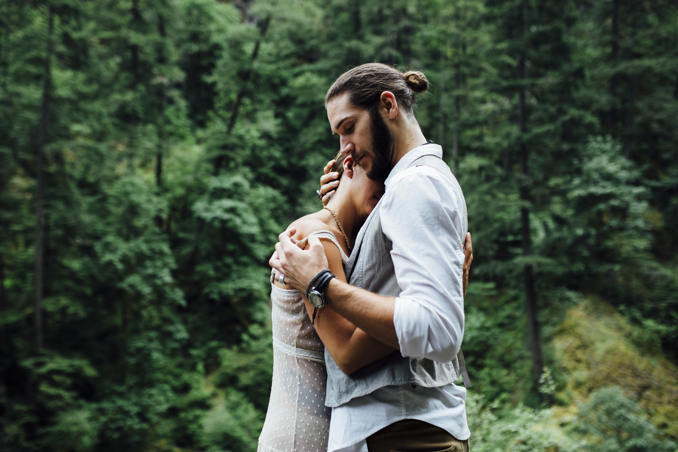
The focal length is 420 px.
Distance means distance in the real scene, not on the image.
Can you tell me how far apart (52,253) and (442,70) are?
1224 centimetres

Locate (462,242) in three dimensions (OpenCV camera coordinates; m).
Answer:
(0.36, 0.05, 1.22)

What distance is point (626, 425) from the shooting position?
19.4ft

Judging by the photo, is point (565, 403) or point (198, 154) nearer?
point (565, 403)

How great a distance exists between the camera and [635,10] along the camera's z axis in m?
12.2

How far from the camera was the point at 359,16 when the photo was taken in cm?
1459

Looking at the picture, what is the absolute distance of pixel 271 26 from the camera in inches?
534

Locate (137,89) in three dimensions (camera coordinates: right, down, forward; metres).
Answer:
(-5.75, -3.88, 11.85)

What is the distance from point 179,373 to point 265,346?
93.4 inches

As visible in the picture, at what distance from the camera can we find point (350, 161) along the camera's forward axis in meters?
1.46

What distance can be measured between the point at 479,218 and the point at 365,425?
358 inches

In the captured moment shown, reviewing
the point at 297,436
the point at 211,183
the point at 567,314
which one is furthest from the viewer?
the point at 211,183

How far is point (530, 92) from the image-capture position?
9.45 metres

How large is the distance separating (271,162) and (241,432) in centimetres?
924

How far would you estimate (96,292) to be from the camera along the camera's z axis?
10.6m

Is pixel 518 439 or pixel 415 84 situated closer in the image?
pixel 415 84

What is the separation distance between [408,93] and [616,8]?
14.9 metres

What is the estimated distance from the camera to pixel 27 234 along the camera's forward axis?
31.7 feet

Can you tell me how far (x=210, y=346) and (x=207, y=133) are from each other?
6.57 metres

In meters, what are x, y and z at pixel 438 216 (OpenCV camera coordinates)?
(0.26, -0.03, 1.10)

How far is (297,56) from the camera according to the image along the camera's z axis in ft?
59.1

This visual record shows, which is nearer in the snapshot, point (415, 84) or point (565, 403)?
point (415, 84)

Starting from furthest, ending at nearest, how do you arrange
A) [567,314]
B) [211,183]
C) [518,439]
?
[211,183], [567,314], [518,439]
